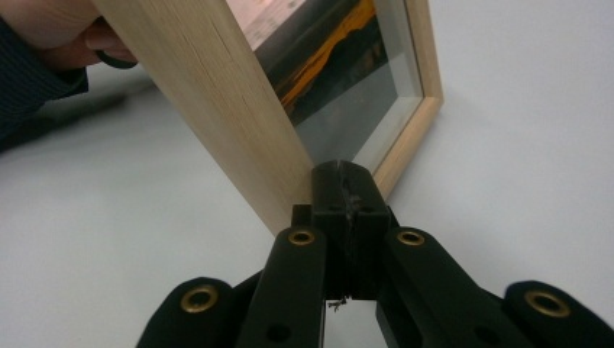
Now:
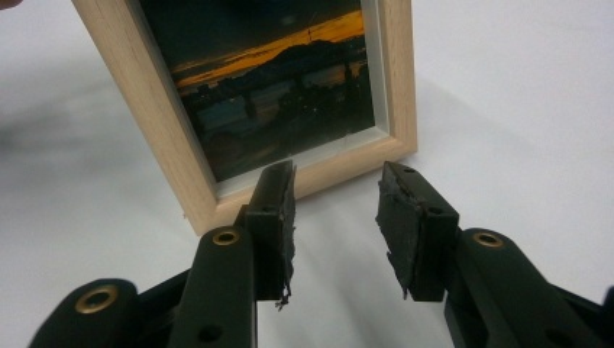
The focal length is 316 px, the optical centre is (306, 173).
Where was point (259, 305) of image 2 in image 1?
hidden
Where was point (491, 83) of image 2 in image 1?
[551, 91]
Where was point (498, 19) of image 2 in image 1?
[558, 23]
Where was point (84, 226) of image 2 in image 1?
[127, 217]
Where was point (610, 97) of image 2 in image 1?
out of view
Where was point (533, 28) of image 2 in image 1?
[599, 33]
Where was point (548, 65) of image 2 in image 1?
out of view
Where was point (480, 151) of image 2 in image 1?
[539, 164]
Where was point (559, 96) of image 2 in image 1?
out of view
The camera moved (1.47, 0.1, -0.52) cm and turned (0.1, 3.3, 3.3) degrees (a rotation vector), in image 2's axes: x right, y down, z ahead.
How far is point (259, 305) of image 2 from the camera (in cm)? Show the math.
Match in image 1: hidden, so can't triangulate
Estimated depth: about 13.6 cm
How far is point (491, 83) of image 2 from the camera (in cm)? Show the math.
Match in image 1: (551, 91)
Lens distortion: small
Without the rotation = (551, 91) rotated by (-0.1, -3.3, -3.3) degrees = (518, 82)
Parallax in x = 518 - 491 = 27 px
Pixels from centre = 518 - 306 = 212 px
Depth = (focal length * move right - pixels from centre * move ahead) / parallax = (316 * 1.47 - 212 * (-0.52)) / 27 = (464.52 - (-110.24)) / 27 = 574.76 / 27 = 21.3 cm
